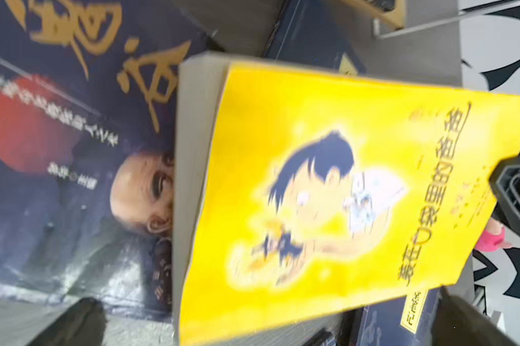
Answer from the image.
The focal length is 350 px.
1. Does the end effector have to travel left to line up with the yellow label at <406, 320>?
no
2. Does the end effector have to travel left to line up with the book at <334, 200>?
no
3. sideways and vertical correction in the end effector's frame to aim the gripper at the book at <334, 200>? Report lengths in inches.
right: 1.4 in; down: 0.9 in
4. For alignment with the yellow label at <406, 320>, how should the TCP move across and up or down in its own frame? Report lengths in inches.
right: 6.4 in; down: 10.9 in
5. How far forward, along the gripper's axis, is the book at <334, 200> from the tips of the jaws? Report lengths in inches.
3.0 in
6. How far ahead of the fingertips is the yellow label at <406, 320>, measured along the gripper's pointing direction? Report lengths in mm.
194 mm
